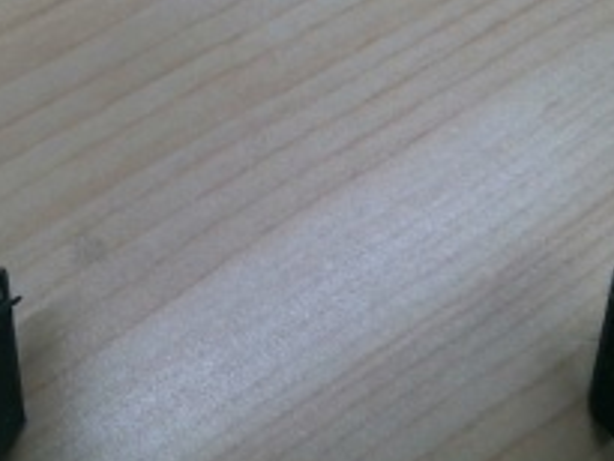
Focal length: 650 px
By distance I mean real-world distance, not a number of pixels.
pixel x=190, y=315 to pixel x=277, y=264 straight line: 1.6 cm
pixel x=88, y=342 range from camera: 9.9 cm
distance camera to pixel x=277, y=264: 10.7 cm
pixel x=214, y=115 range from camera: 11.7 cm
